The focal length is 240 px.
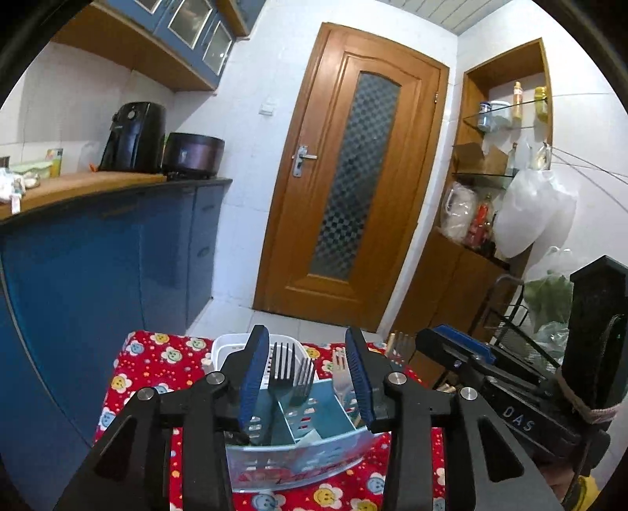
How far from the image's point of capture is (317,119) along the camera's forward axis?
1.161 meters

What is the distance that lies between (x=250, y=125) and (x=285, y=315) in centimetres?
121.0

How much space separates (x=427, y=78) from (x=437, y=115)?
10.42 inches

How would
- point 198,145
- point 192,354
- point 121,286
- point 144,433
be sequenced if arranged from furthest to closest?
point 198,145
point 121,286
point 192,354
point 144,433

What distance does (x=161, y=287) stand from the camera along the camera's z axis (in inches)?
31.87

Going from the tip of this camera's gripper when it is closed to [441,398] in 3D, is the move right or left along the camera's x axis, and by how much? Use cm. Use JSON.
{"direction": "right", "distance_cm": 4.4}

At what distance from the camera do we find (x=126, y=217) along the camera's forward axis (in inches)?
19.96

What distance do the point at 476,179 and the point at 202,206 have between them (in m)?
1.375

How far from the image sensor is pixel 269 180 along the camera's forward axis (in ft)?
4.287

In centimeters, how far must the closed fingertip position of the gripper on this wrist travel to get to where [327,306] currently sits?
145.2

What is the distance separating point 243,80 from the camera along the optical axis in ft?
3.503

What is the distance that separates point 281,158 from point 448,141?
1.035 metres

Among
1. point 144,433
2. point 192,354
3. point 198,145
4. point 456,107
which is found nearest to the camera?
point 144,433

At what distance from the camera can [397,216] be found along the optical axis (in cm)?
137.6

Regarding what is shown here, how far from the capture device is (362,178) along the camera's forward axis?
1299 millimetres

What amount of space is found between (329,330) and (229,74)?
175.8 cm

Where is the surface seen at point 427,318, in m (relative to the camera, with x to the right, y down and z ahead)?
(0.605, 0.252, 1.123)

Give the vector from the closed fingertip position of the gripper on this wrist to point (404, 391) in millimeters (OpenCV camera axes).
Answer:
(31, 5, -62)

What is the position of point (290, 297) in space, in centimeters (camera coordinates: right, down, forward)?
(-12.0, 18.0, 153.3)

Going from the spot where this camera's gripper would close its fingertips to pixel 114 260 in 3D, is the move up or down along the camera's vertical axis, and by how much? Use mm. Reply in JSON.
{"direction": "up", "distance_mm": 59}

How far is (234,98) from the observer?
1.112 metres

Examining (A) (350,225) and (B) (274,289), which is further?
(B) (274,289)

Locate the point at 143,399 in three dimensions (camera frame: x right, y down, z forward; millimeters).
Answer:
(-59, 47, 63)

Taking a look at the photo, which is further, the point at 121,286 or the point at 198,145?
the point at 198,145

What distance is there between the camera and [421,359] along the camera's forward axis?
42.23 inches

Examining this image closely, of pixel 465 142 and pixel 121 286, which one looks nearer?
pixel 121 286

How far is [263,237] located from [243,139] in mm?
603
